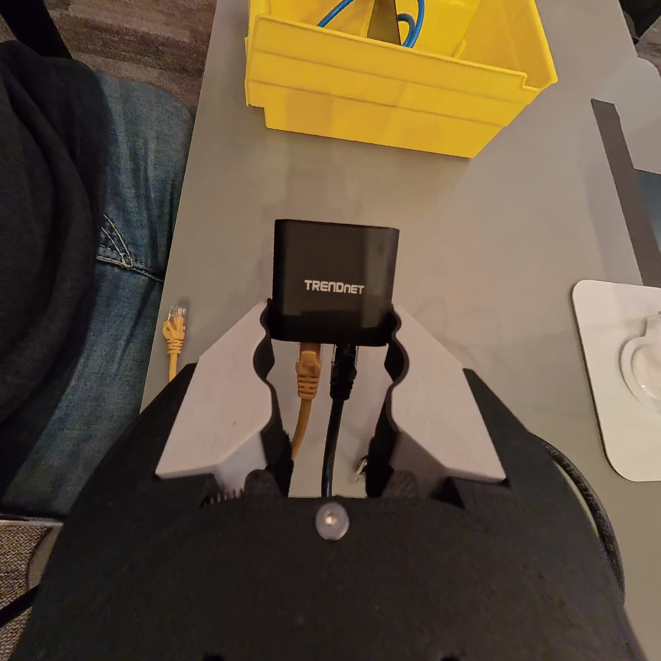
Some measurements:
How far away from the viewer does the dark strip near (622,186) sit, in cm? 41.0
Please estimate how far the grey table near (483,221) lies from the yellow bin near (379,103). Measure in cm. 18.0
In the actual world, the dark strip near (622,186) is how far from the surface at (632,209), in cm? 4.0
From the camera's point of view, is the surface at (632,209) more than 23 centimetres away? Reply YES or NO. YES
